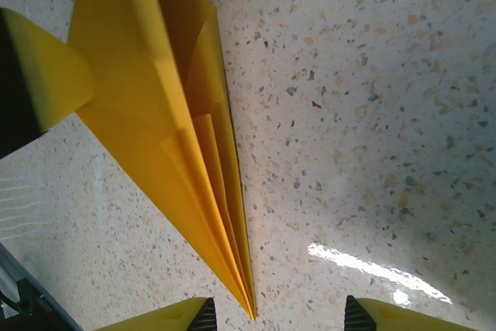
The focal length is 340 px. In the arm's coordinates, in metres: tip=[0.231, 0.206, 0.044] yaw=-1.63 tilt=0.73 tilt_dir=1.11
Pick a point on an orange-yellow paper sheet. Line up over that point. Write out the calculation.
Orange-yellow paper sheet: pixel (193, 160)
Going straight down, the gripper lands at: (347, 269)
Offset right in the image ~ -0.063 m
Offset up in the image ~ 0.037 m
Image right, in the arm's axes = (cos(yaw), sin(yaw)) = (cos(-1.63), sin(-1.63)) = (-0.059, -0.998)
Image up, in the arm's axes = (-sin(yaw), cos(yaw)) = (0.998, -0.059)
Move = offset right * image right + offset up * image up = -0.063 * (-0.059, -0.998) + 0.037 * (0.998, -0.059) = (0.041, 0.061) m
Target = tip + move = (0.231, 0.206) + (0.041, 0.061) = (0.272, 0.267) m
Length of the move = sqrt(0.041**2 + 0.061**2) = 0.073 m
Lined up already (within 0.02 m)? 0.073 >= 0.02, so no
